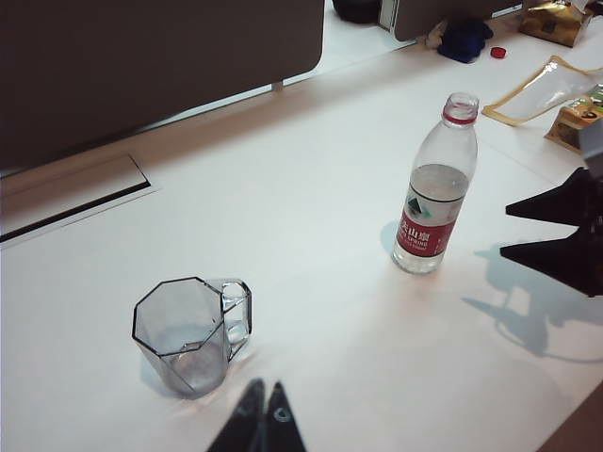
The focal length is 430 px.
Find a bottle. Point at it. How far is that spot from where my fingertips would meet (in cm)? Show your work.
Where the fingertips would meet: at (267, 398), depth ≈ 9.5 cm
Bottle: at (447, 155), depth ≈ 43.1 cm
Forward = object depth - fingertip depth = 43.1 - 9.5 = 33.6 cm
Right of the fingertips ≈ 14.7 cm
Down from the fingertips ≈ -11.0 cm
Straight-line distance = sqrt(forward^2 + right^2 + down^2) = sqrt(33.6^2 + 14.7^2 + (-11.0)^2) = 38.3 cm
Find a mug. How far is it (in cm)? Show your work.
Pixel: (191, 327)
Edges: (191, 277), (191, 397)
Apparent span = 397 - 277 = 120 px
True span ≈ 12.4 cm
Depth = focal length * true span / apparent span = 430 * 12.4 / 120 = 44.4 cm
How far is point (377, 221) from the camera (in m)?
0.61
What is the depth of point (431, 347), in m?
0.48
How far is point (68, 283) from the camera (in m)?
0.53
